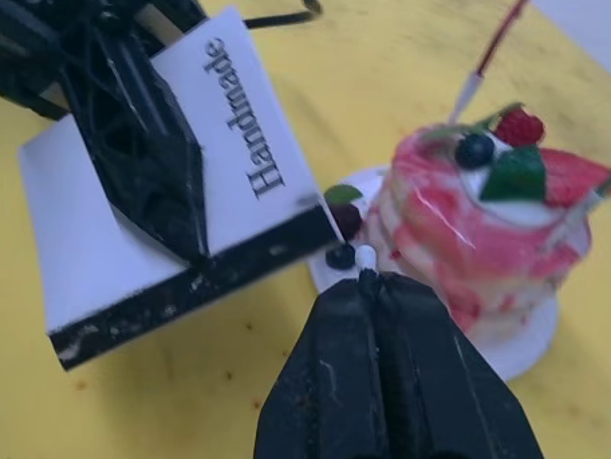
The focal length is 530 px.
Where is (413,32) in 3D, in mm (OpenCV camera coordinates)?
(84, -153, 409)

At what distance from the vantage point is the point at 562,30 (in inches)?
18.36

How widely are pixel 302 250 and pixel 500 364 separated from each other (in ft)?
0.447

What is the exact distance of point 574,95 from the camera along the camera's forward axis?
39.7 centimetres

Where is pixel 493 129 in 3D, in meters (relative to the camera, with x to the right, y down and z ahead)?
(0.072, -0.038, 0.197)

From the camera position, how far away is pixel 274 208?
11.9 centimetres

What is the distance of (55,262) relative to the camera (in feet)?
0.442

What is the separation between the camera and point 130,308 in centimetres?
12.2

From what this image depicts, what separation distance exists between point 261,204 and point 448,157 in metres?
0.097

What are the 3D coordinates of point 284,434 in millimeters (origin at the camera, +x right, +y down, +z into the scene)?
(-2, 24, 62)

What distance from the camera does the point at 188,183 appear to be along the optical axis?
0.123 metres

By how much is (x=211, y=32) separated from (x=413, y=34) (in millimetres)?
304

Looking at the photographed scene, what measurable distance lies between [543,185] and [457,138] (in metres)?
0.036

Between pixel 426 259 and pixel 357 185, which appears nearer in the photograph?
pixel 426 259

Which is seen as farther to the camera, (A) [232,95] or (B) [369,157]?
(B) [369,157]

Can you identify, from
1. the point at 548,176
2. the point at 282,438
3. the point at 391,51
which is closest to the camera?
the point at 282,438

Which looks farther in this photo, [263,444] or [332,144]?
[332,144]

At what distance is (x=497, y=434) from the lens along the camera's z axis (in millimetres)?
61

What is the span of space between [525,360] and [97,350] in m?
0.170

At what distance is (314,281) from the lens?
237 mm

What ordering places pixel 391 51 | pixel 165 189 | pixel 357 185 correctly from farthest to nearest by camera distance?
pixel 391 51 → pixel 357 185 → pixel 165 189

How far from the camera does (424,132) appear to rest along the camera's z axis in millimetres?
211

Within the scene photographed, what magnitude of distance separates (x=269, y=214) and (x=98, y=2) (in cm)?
7.4
